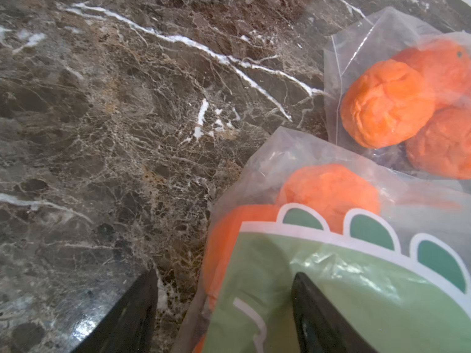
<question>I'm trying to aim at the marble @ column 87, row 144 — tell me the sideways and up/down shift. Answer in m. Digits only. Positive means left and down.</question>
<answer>+0.103, -0.031</answer>
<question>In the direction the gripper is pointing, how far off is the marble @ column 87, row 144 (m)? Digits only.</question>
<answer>0.088</answer>
